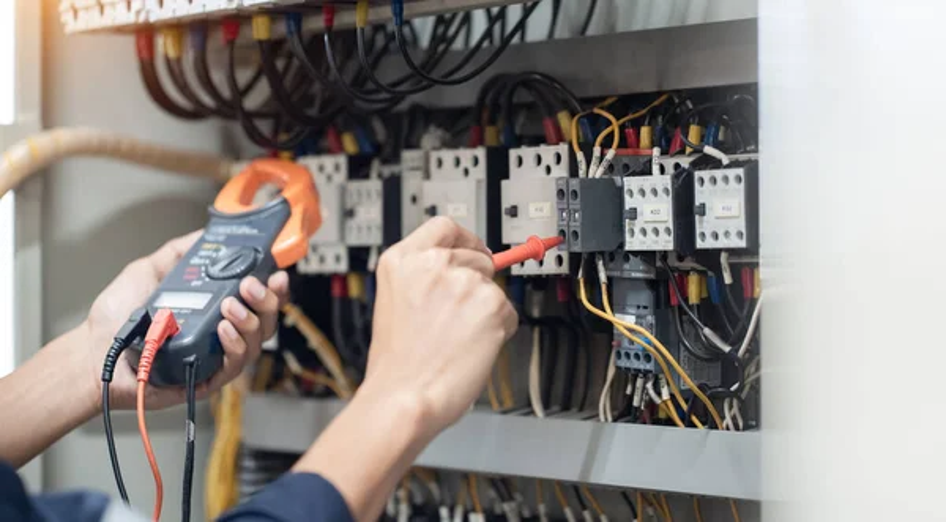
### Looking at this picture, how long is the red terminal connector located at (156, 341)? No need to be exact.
About 6 cm.

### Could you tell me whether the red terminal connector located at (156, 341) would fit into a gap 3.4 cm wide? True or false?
True.

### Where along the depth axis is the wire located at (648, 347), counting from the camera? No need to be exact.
About 121 cm.

